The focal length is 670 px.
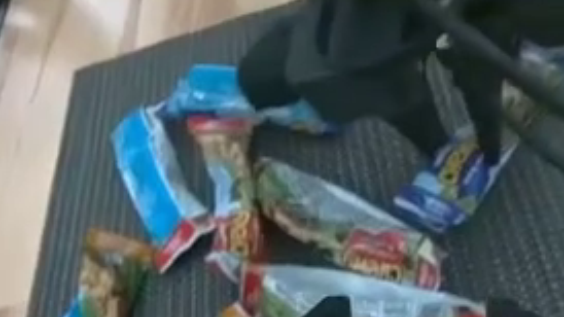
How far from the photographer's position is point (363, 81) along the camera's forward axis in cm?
25.7

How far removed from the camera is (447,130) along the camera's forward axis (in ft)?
1.25

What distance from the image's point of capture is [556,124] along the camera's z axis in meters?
0.36

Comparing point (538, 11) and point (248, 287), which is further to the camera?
point (248, 287)

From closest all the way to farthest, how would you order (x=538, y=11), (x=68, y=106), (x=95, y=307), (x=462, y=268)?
(x=538, y=11)
(x=462, y=268)
(x=95, y=307)
(x=68, y=106)

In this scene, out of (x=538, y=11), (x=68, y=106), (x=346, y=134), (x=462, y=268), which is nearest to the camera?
(x=538, y=11)

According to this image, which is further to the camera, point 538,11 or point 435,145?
point 435,145

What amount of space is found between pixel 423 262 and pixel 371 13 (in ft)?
0.39

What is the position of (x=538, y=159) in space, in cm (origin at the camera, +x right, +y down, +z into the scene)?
(13.9, 0.0, 35.2)

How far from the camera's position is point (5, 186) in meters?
0.49

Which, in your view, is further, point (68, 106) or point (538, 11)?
point (68, 106)

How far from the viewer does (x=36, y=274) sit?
425 millimetres

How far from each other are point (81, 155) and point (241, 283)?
200mm

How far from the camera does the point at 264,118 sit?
0.43m

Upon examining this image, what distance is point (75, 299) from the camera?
40.0 cm

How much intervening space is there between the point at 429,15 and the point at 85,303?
0.24 metres

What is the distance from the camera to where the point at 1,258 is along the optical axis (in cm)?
44.6

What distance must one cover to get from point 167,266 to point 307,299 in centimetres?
10.1

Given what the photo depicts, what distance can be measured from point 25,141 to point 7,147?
0.02m

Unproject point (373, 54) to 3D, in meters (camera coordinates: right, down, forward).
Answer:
(0.034, -0.038, 0.248)

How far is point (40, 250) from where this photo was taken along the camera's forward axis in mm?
438

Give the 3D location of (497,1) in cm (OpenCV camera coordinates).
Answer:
(9.0, -6.6, 27.7)

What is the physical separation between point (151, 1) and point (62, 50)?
0.274ft
